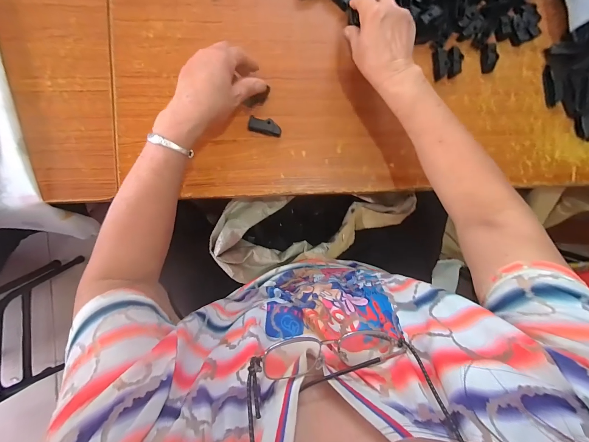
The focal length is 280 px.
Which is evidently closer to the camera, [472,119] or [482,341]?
[482,341]

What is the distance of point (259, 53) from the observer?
42.4 centimetres

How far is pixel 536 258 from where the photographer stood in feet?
0.887

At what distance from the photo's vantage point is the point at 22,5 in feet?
1.303

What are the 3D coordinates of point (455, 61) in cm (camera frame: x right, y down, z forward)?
(25.8, -25.5, 45.0)

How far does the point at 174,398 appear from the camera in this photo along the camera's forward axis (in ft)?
0.751

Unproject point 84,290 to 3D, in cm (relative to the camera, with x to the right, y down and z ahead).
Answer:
(-23.5, 7.7, 31.4)

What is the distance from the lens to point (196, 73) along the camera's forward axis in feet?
1.079

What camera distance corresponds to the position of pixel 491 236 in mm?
309

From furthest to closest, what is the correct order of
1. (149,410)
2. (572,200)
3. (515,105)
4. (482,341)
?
(572,200) > (515,105) > (482,341) > (149,410)

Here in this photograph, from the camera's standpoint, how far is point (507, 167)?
1.562ft

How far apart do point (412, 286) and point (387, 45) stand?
0.978 feet

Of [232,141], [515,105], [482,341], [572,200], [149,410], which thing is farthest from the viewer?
[572,200]

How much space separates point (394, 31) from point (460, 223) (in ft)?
0.839

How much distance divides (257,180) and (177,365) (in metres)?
0.270

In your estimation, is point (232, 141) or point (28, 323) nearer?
point (232, 141)

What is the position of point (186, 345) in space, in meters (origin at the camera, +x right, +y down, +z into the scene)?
(-0.107, 0.123, 0.279)

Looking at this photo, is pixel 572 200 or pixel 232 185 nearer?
pixel 232 185

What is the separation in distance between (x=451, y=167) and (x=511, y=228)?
0.311 ft

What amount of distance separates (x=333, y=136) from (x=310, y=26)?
0.176m

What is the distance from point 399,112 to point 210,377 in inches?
14.59

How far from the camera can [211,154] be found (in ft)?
1.406

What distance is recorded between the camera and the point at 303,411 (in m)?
0.223
